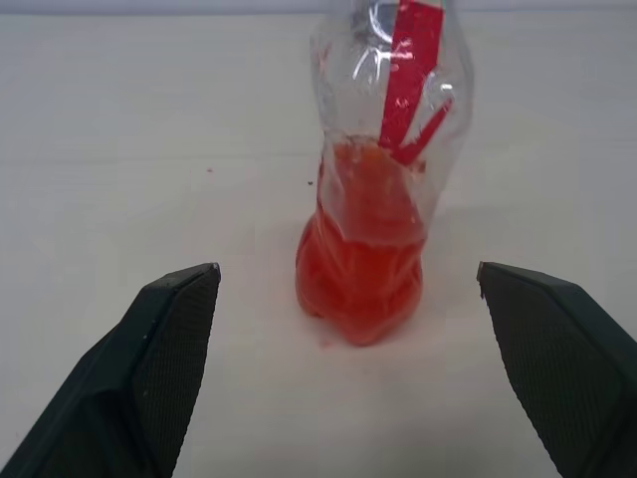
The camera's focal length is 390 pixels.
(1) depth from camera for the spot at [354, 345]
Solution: In camera coordinates, the spot at [354, 345] has a depth of 17.9 centimeters.
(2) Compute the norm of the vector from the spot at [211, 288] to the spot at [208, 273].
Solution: Taking depth into account, the spot at [211, 288] and the spot at [208, 273] are 0.5 centimeters apart.
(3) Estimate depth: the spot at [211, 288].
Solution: The camera is separated from the spot at [211, 288] by 9.7 centimeters.
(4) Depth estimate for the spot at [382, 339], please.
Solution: The distance between the lens and the spot at [382, 339] is 18.1 centimeters.
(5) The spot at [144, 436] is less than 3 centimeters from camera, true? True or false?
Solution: false
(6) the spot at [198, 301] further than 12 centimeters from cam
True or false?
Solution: false
